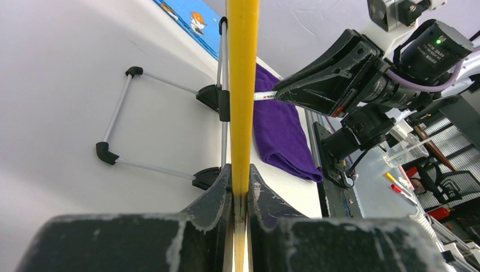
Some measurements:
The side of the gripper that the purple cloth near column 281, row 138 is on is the right.
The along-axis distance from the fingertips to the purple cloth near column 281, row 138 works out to 20.1 cm.
